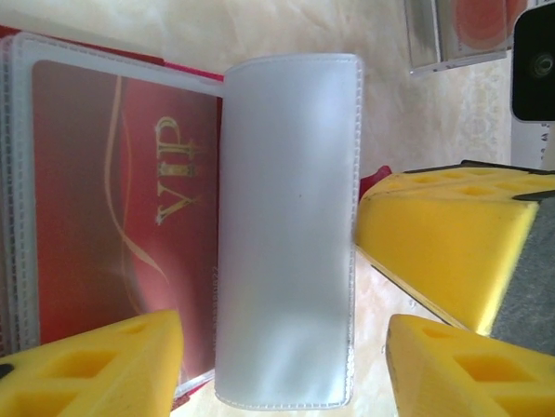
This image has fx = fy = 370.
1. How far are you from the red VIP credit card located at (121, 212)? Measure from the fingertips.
2.0 inches
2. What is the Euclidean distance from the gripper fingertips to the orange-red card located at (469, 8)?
8.9 inches
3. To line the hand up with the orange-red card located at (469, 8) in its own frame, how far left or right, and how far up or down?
right 4.4 inches, then up 3.1 inches
